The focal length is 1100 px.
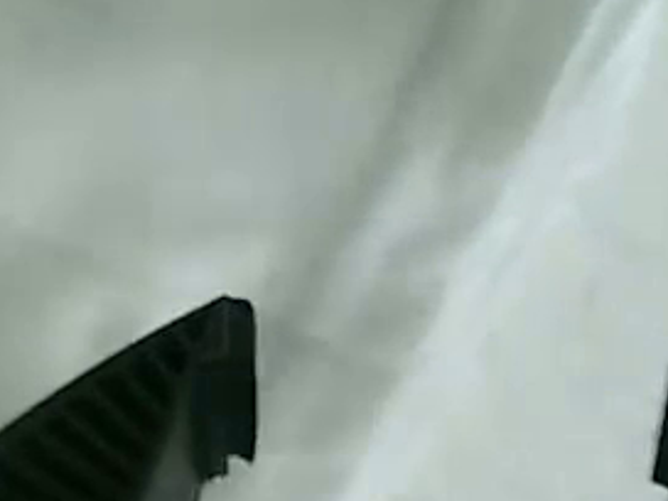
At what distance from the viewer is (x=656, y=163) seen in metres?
0.185

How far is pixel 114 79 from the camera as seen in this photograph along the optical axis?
182 millimetres

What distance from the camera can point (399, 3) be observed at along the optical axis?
178 mm

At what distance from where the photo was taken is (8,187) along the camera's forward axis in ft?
0.612

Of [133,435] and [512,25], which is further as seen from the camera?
[512,25]

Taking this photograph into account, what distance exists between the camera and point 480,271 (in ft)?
0.627

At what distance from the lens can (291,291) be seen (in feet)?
0.630

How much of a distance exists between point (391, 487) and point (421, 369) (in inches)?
0.91

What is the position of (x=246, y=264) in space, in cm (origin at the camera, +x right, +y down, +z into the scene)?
(-1.5, 0.2, 19.1)

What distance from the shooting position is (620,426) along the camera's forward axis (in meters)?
0.198

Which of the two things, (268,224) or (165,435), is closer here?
(165,435)

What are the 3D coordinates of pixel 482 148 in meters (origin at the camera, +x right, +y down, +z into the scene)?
(0.025, -0.017, 0.185)

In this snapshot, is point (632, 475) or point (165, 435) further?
point (632, 475)

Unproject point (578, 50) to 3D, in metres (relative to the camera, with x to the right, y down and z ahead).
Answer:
(0.040, -0.033, 0.180)

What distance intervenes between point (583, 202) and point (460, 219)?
2.1 centimetres

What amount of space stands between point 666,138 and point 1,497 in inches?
5.02

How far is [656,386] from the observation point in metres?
0.196

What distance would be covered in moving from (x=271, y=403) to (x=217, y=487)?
0.76 inches

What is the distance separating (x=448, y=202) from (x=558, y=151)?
2.0 centimetres

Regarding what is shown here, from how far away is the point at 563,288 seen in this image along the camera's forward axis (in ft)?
0.628
